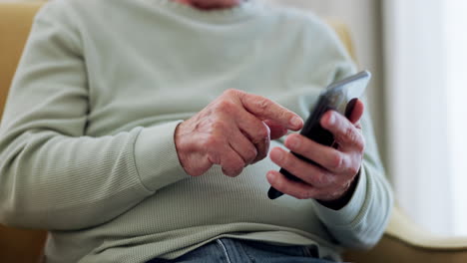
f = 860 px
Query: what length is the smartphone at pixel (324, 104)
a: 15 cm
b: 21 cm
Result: a
